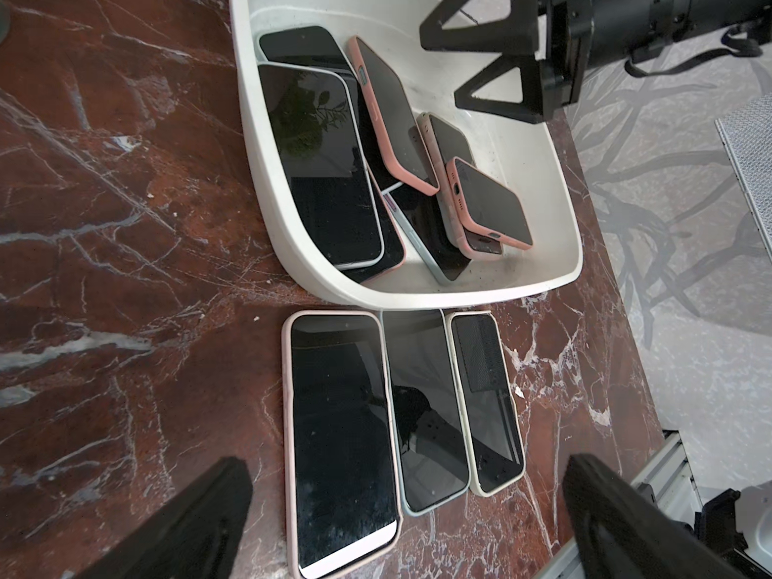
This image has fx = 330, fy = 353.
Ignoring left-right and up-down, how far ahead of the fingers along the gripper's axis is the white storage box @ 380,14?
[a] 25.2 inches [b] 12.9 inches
[b] 12.9 inches
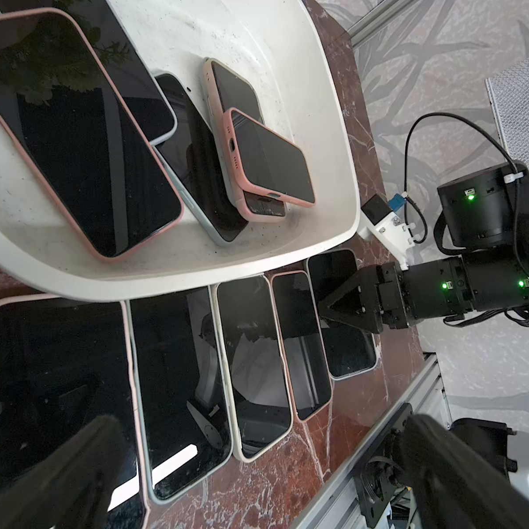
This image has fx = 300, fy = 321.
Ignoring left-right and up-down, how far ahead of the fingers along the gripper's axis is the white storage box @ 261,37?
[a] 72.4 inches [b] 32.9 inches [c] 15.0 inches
[c] 15.0 inches
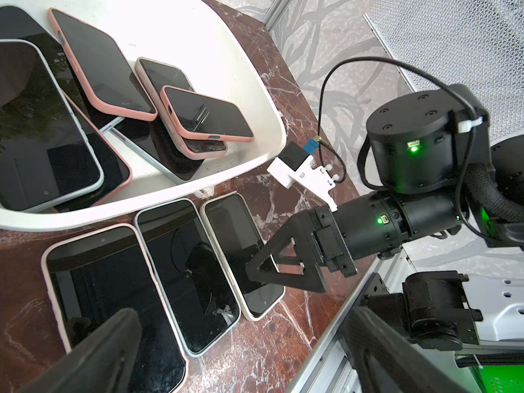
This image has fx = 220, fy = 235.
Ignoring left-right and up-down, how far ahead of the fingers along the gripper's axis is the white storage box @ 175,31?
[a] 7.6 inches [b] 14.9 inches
[b] 14.9 inches
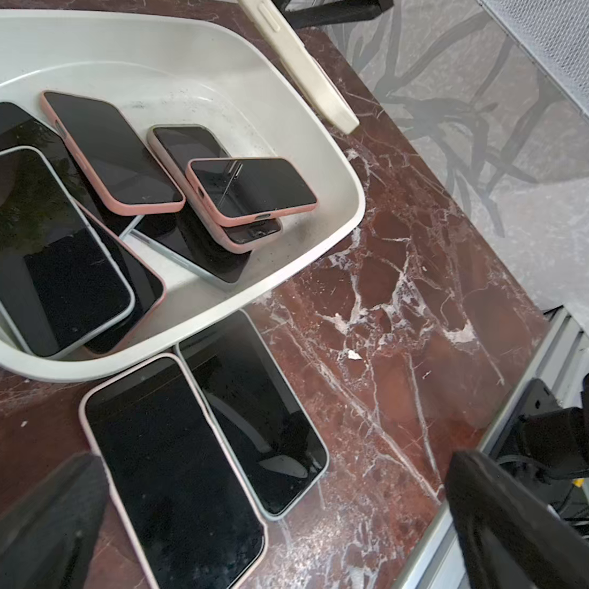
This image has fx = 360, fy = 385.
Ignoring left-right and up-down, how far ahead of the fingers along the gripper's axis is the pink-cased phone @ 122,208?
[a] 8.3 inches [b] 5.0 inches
[a] 8.3 inches
